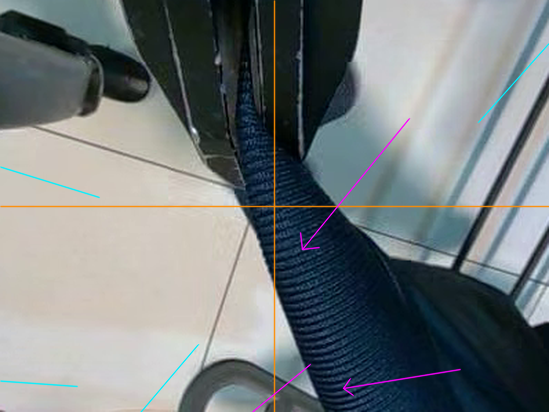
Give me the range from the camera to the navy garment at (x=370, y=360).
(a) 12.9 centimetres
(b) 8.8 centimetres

(b)

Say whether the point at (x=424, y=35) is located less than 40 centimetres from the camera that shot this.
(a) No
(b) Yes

(a)

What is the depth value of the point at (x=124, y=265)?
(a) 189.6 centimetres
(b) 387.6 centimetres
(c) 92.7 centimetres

(c)

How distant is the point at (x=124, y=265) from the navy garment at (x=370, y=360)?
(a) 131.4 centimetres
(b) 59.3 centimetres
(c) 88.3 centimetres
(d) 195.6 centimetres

(c)

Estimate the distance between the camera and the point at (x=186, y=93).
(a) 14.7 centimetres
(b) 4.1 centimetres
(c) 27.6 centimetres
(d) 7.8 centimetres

(d)

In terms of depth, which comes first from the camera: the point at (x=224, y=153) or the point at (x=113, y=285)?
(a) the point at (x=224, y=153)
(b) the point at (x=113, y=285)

(a)

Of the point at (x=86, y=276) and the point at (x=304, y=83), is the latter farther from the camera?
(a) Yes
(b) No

(b)

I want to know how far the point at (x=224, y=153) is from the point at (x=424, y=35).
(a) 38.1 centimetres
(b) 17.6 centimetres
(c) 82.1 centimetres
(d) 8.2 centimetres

(c)

